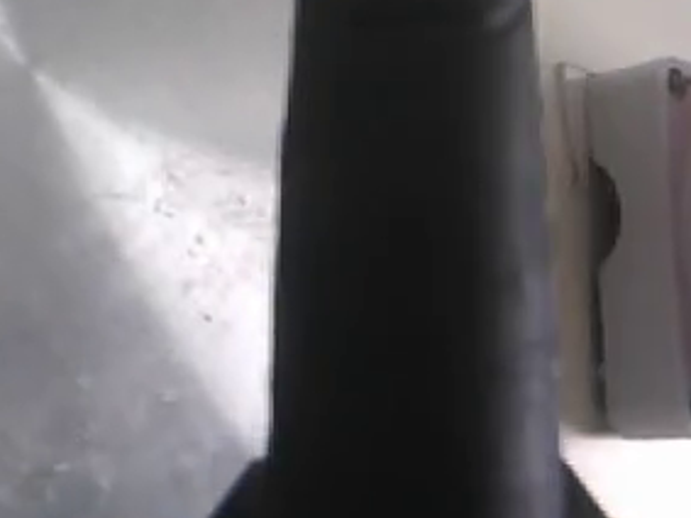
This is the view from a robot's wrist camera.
The estimated depth of pixel <6, 375> from the camera is 17.1cm.
The camera sees pixel <194, 279> at a depth of 19.4cm.
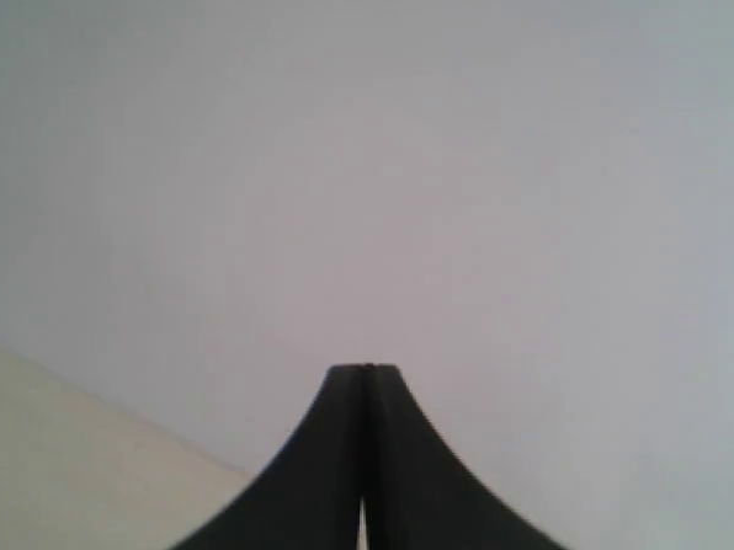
The estimated depth of pixel <174, 443> from the camera is 66.7cm.
The camera sees pixel <682, 281> at a depth of 56.8cm.
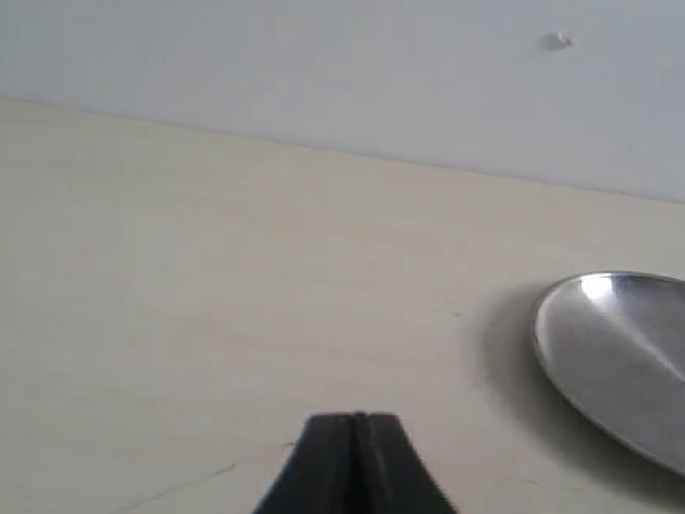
The estimated depth of pixel <110, 120> from the camera is 68.9cm.
The camera sees pixel <585, 110> at a depth of 66.8cm.
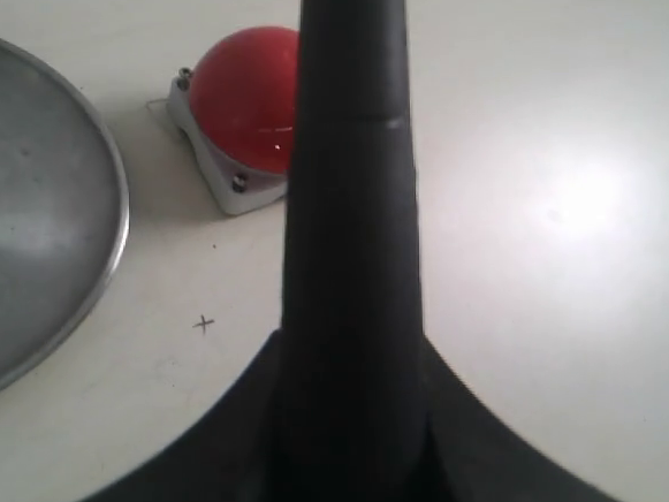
The estimated depth of pixel <367, 28> from the camera is 7.5cm.
The camera sees pixel <243, 458> at a depth of 7.1cm.
